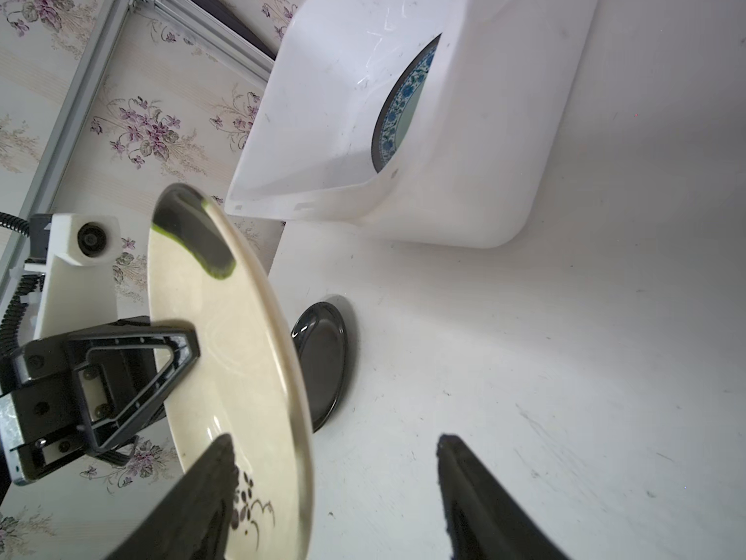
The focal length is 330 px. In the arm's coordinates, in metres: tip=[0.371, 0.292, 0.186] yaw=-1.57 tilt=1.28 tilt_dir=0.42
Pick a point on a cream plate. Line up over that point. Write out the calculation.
Cream plate: pixel (232, 369)
Where the gripper would land: (329, 451)
Error right in the picture: about -0.066 m
Error up in the picture: about 0.037 m
Picture right, in the arm's axes = (cos(yaw), sin(yaw)) = (cos(-1.57), sin(-1.57)) = (0.001, -1.000)
Picture up, in the arm's axes = (-sin(yaw), cos(yaw)) = (1.000, 0.001)
Move = error right * picture right + error up * picture up = -0.066 * (0.001, -1.000) + 0.037 * (1.000, 0.001) = (0.037, 0.066) m
New position = tip + move = (0.371, 0.292) + (0.037, 0.066) = (0.408, 0.358) m
Distance to move = sqrt(0.037^2 + 0.066^2) = 0.076 m
Lined up before the move (within 0.02 m)? 0.076 >= 0.02, so no
